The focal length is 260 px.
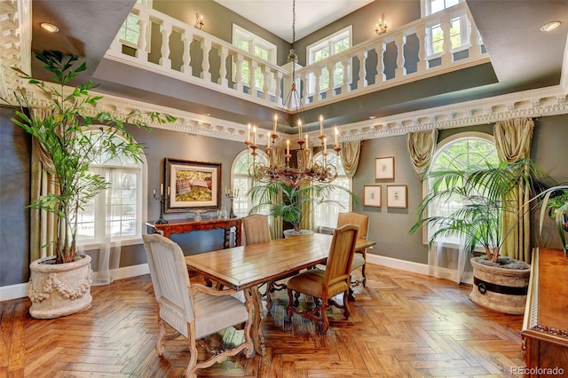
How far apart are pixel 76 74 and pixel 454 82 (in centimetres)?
442

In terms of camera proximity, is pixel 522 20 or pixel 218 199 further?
pixel 218 199

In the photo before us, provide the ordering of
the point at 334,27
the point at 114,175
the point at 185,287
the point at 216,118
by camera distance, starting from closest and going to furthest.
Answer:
1. the point at 185,287
2. the point at 114,175
3. the point at 216,118
4. the point at 334,27

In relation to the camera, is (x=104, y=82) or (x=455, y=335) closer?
(x=455, y=335)

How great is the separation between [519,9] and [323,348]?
121 inches

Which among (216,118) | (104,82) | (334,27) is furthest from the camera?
(334,27)

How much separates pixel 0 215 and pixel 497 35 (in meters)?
5.72

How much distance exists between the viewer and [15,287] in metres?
3.36

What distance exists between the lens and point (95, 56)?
2.74 metres

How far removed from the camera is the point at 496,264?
3.19 metres

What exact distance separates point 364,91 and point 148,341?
4261mm

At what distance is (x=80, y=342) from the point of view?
2395 millimetres

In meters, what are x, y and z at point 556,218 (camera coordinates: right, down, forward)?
(1.21, 0.13, 1.16)

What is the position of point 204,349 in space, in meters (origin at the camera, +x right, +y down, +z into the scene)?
(-0.69, 1.39, 2.26)

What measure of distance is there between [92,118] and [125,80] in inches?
41.3

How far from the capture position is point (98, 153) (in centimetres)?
319

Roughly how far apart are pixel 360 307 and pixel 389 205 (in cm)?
229

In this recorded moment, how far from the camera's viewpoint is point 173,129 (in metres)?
4.55

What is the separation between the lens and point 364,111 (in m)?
4.21

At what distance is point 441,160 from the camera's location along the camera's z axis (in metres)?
4.39

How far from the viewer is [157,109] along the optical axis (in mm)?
4191

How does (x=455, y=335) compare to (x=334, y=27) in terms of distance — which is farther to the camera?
(x=334, y=27)

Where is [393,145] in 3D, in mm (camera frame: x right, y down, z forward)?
(2041, -818, 4840)
